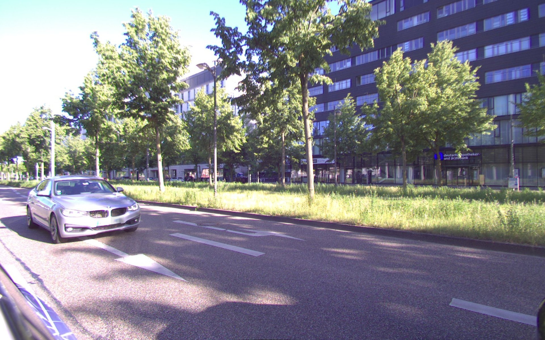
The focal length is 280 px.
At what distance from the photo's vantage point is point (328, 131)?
32827 millimetres

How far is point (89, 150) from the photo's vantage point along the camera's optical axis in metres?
56.5

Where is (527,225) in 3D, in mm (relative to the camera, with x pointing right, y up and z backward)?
(4961, -1053, -5421)

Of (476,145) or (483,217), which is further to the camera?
(476,145)

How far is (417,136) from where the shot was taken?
29013 mm

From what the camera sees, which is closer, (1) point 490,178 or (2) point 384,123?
(2) point 384,123

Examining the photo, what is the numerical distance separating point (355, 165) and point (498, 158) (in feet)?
60.2

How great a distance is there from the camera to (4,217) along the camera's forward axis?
35.0 ft

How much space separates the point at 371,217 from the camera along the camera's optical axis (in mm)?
7366

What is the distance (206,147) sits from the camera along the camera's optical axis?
30.9 m

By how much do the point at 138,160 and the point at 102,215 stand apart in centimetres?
6117

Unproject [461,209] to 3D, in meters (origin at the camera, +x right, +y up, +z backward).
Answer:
(4.75, -0.97, -6.98)

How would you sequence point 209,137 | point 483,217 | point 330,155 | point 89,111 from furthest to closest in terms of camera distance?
point 330,155 → point 209,137 → point 89,111 → point 483,217

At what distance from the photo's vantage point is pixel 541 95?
70.6ft

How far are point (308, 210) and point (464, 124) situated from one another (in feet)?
76.3

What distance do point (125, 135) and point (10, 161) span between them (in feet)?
81.8

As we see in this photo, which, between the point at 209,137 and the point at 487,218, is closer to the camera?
the point at 487,218

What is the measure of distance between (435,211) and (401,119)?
1209 centimetres

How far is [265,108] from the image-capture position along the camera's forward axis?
444 inches

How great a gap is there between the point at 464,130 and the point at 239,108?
70.1 ft

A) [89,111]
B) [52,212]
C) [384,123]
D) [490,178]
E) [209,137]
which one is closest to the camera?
[52,212]

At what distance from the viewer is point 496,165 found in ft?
114

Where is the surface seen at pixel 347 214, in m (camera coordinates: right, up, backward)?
(2.22, -1.25, -7.92)
